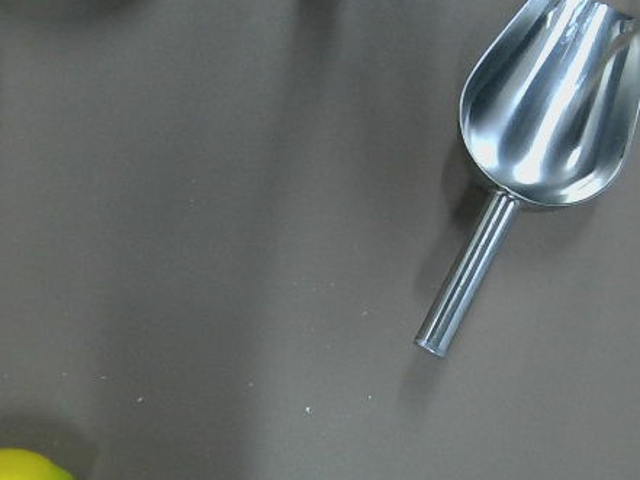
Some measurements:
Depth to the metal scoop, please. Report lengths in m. 0.385 metres.
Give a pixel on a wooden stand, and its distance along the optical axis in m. I can't tell, because I don't see any wooden stand.
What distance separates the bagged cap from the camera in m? I don't see the bagged cap anywhere in the frame.
